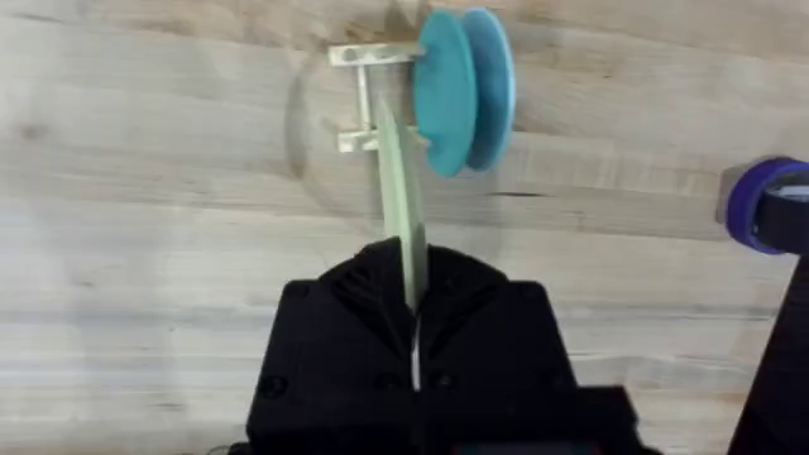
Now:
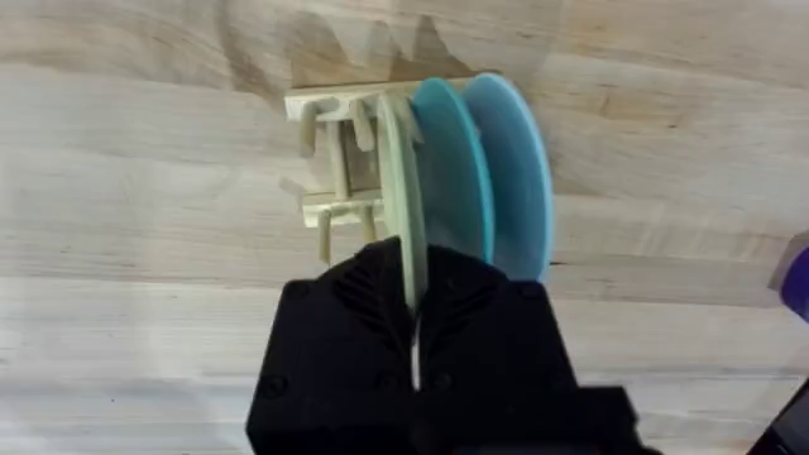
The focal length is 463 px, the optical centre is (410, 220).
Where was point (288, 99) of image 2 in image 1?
[331, 49]
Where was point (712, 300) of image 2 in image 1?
[670, 232]
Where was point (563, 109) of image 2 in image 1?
[524, 63]
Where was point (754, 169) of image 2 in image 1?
[676, 113]
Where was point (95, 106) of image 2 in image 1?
[197, 61]
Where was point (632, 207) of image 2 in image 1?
[589, 145]
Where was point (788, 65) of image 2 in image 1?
[680, 30]
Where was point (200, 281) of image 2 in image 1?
[256, 208]
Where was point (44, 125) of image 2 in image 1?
[160, 75]
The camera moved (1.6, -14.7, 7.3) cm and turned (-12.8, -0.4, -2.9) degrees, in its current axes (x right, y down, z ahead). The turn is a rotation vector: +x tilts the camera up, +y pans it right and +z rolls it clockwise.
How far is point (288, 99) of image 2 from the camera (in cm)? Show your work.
In image 1: (331, 49)
Lens distortion: small
With the camera's turn undone = (331, 49) rotated by (12.8, 0.4, 2.9) degrees = (338, -86)
Disparity in y = -86 - 99 = -185 px
Pixels from centre = -86 - 220 = -306 px
Depth = (focal length * move down - pixels from centre * move ahead) / disparity = (463 * (-14.7) - (-306) * 7.3) / (-185) = (-6806.1 - (-2233.8)) / (-185) = -4572.3 / (-185) = 24.7 cm
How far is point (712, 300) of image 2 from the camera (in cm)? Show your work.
In image 1: (670, 232)
Lens distortion: small
With the camera's turn undone = (670, 232) rotated by (12.8, 0.4, 2.9) degrees = (680, 141)
Disparity in y = 141 - 300 = -159 px
Pixels from centre = 141 - 220 = -79 px
Depth = (focal length * move down - pixels from centre * move ahead) / disparity = (463 * (-14.7) - (-79) * 7.3) / (-159) = (-6806.1 - (-576.7)) / (-159) = -6229.4 / (-159) = 39.2 cm
